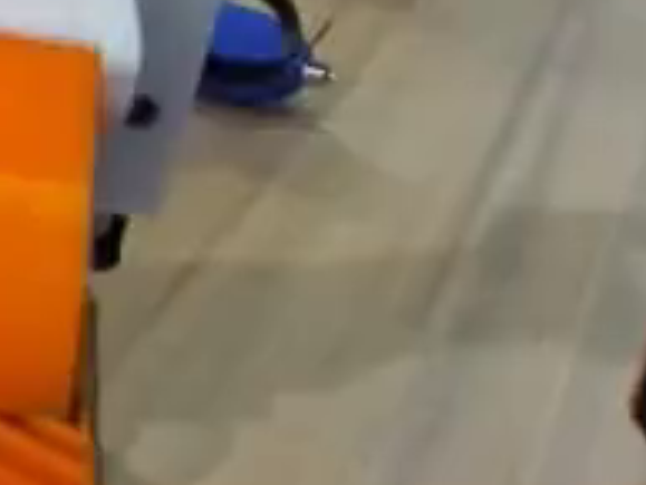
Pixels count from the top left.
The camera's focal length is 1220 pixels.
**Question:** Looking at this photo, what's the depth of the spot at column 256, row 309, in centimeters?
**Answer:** 48 centimeters

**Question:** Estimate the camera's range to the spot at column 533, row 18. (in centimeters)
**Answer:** 76 centimeters

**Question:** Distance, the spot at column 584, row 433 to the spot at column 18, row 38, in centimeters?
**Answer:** 32 centimeters

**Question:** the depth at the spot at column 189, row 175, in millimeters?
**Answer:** 555 millimeters

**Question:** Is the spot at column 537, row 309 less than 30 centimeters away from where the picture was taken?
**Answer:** no

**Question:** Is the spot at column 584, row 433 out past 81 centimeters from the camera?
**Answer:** no

